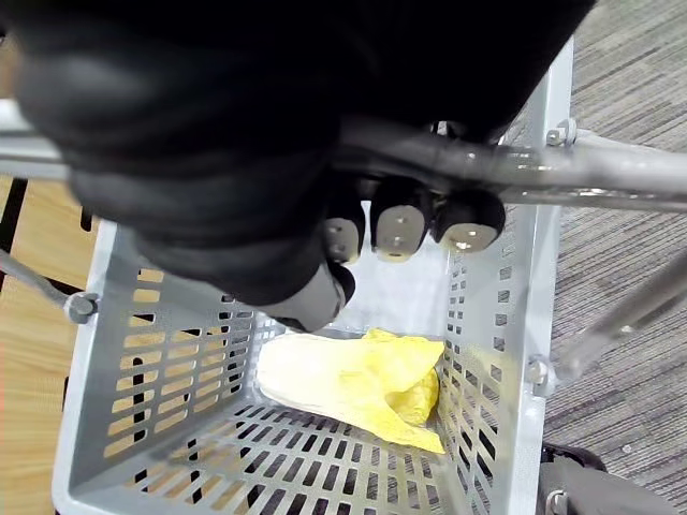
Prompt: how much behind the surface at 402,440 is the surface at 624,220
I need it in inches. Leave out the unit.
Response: 12.5

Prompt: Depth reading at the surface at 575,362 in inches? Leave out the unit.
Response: 5.7

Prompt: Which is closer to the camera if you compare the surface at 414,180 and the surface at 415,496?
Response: surface at 414,180

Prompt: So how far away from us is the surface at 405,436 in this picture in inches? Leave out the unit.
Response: 11.6

